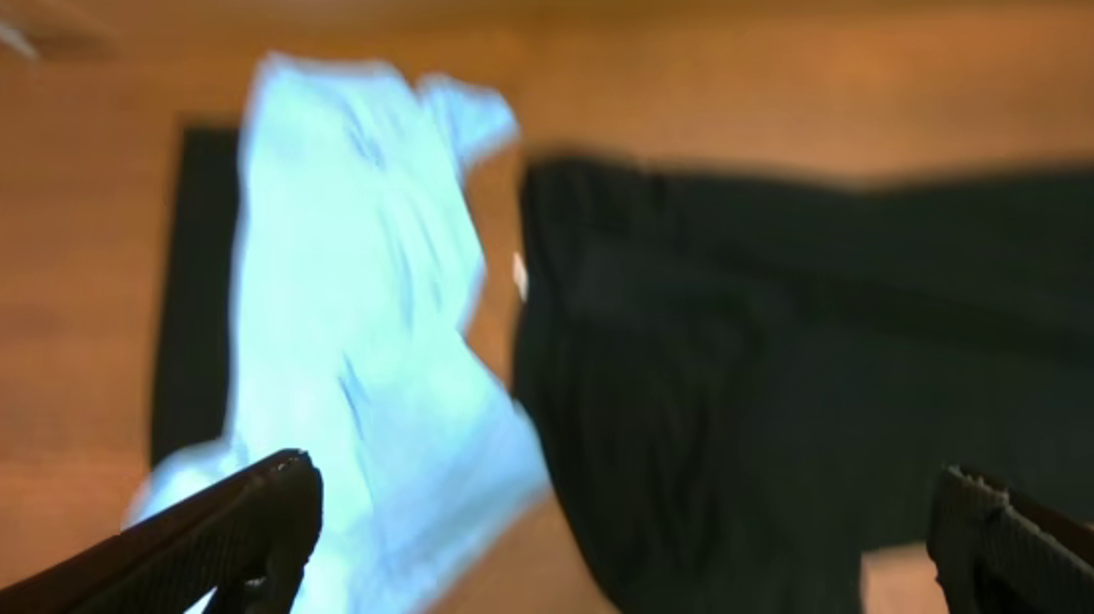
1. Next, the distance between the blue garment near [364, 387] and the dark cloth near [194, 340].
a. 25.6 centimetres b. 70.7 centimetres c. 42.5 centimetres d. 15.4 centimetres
d. 15.4 centimetres
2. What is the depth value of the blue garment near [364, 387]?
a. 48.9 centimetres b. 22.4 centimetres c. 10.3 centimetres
a. 48.9 centimetres
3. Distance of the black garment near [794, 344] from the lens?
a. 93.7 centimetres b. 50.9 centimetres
b. 50.9 centimetres
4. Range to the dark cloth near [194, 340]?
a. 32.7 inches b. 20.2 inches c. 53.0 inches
b. 20.2 inches
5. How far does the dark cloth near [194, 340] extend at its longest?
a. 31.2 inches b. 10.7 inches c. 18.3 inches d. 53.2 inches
b. 10.7 inches
